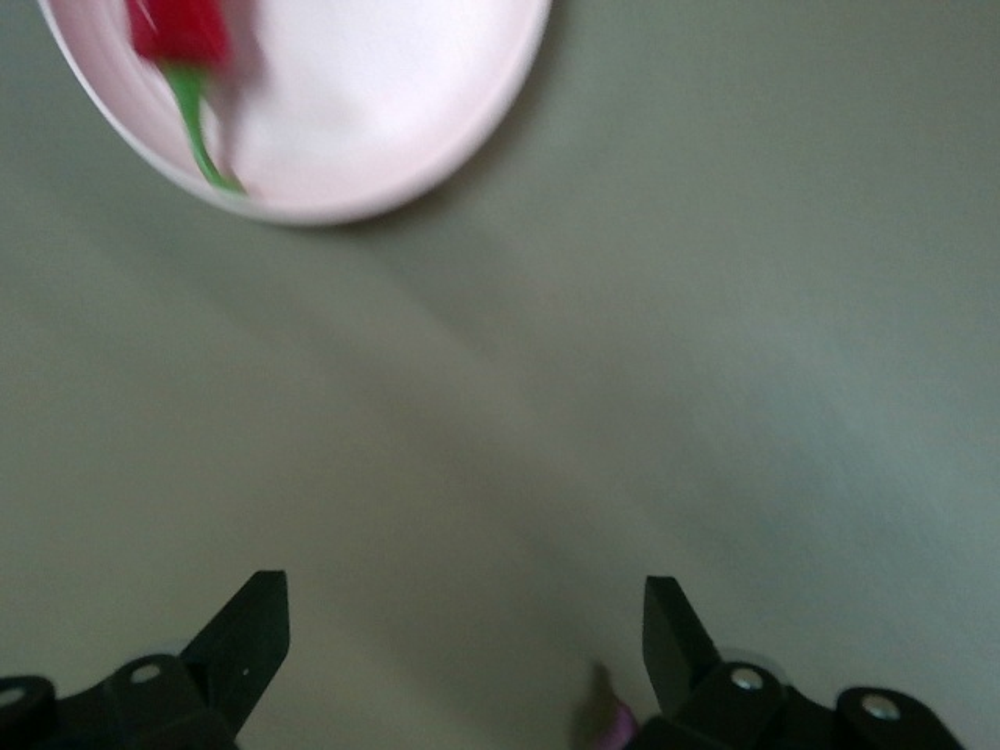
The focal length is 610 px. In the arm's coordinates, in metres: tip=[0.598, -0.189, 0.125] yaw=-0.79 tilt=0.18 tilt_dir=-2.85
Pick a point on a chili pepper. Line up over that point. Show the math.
Chili pepper: at (178, 35)
Spot straight below the gripper: (506, 445)
Offset right in the picture ≈ -0.111 m
Offset up in the picture ≈ 0.171 m
Picture right, in the arm's axes = (cos(yaw), sin(yaw)) = (cos(-0.79), sin(-0.79)) = (0.704, -0.710)
Picture up, in the arm's axes = (-sin(yaw), cos(yaw)) = (0.710, 0.704)
Move = offset right · picture right + offset up · picture up = -0.111 · (0.704, -0.710) + 0.171 · (0.710, 0.704) = (0.043, 0.199) m
New position = tip + move = (0.598, -0.189) + (0.043, 0.199) = (0.641, 0.010) m
Distance to move = √(0.043² + 0.199²) = 0.204 m
Lined up to begin with (within 0.02 m)? 0.204 ≥ 0.02, so no
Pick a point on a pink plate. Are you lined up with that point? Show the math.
Pink plate: at (349, 105)
Spot straight below the gripper: (506, 445)
Offset right in the picture ≈ -0.059 m
Offset up in the picture ≈ 0.150 m
Picture right, in the arm's axes = (cos(yaw), sin(yaw)) = (cos(-0.79), sin(-0.79)) = (0.704, -0.710)
Picture up, in the arm's axes = (-sin(yaw), cos(yaw)) = (0.710, 0.704)
Move = offset right · picture right + offset up · picture up = -0.059 · (0.704, -0.710) + 0.150 · (0.710, 0.704) = (0.065, 0.147) m
New position = tip + move = (0.598, -0.189) + (0.065, 0.147) = (0.663, -0.042) m
Distance to move = √(0.065² + 0.147²) = 0.161 m
Lined up (within 0.02 m)? 0.161 ≥ 0.02, so no
